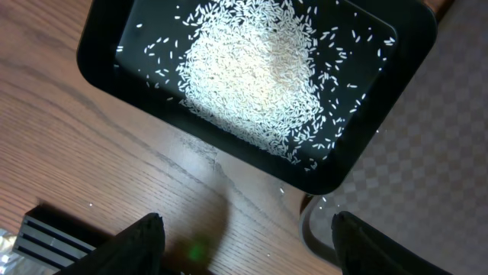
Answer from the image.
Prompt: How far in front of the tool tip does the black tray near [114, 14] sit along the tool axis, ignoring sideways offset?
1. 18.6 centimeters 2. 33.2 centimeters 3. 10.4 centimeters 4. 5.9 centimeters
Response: 1. 18.6 centimeters

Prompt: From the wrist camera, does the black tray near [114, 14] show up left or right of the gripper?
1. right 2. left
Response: 2. left

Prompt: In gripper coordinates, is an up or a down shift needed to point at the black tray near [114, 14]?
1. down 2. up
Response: 2. up

